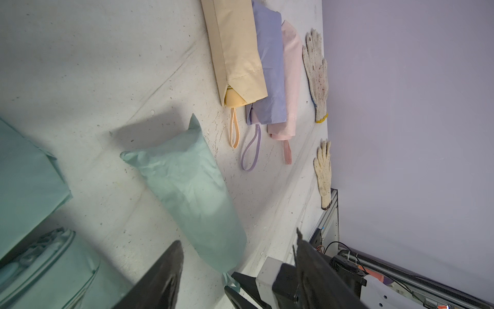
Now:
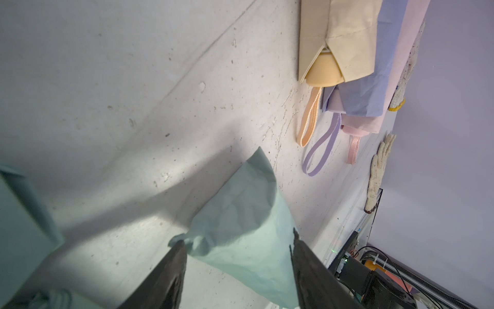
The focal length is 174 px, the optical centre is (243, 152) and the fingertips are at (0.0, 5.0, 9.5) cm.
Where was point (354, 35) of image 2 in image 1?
[242, 78]
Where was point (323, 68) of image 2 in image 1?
[232, 96]
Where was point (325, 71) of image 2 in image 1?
[233, 98]
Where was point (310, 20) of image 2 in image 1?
[218, 72]
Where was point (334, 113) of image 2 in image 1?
[255, 124]
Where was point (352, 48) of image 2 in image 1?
[244, 84]
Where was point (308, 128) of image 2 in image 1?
[235, 134]
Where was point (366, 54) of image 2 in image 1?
[255, 87]
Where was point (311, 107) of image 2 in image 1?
[233, 120]
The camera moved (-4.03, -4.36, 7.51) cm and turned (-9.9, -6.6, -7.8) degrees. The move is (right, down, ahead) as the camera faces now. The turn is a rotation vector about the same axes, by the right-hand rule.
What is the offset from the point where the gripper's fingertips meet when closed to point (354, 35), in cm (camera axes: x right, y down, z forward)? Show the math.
Match in image 1: (242, 78)
Lens distortion: small
Corrected for the turn = (242, 78) rotated by (9.9, 6.6, 7.8) degrees = (276, 40)
Parallax in x = 276 - 354 = -78 px
Pixels from centre = 276 - 243 = 33 px
Depth = (focal length * move right - pixels from centre * move ahead) / parallax = (174 * (-4.03) - 33 * 7.51) / (-78) = (-701.22 - 247.83) / (-78) = -949.05 / (-78) = 12.2 cm
Right of the camera: about 7.8 cm
Down from the camera: about -7.7 cm
Offset = (right, down, depth) - fingertips = (7.8, -7.7, 12.2) - (0.0, 5.0, 9.5) = (7.8, -12.7, 2.7) cm
Between the fingers? no
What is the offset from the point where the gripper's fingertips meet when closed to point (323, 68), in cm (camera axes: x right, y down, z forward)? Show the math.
Match in image 1: (232, 96)
Lens distortion: small
Corrected for the turn = (232, 96) rotated by (9.9, 6.6, 7.8) degrees = (262, 61)
Parallax in x = 262 - 323 = -61 px
Pixels from centre = 262 - 243 = 19 px
Depth = (focal length * move right - pixels from centre * move ahead) / parallax = (174 * (-4.03) - 19 * 7.51) / (-61) = (-701.22 - 142.69) / (-61) = -843.91 / (-61) = 13.8 cm
Right of the camera: about 6.3 cm
Down from the camera: about -6.3 cm
Offset = (right, down, depth) - fingertips = (6.3, -6.3, 13.8) - (0.0, 5.0, 9.5) = (6.3, -11.3, 4.3) cm
Between the fingers? no
